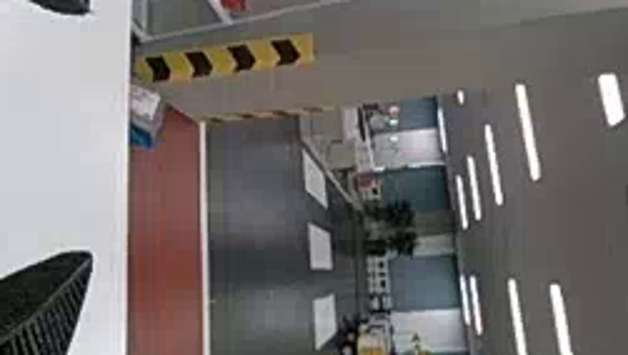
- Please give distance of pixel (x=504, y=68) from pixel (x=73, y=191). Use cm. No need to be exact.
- 244cm
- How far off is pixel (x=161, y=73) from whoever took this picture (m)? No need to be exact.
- 2.33m
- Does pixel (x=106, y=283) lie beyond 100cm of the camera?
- No
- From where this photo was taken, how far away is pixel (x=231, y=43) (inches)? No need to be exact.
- 88in
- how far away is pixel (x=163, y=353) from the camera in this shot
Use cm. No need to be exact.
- 256cm
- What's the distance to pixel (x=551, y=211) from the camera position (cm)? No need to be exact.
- 592cm
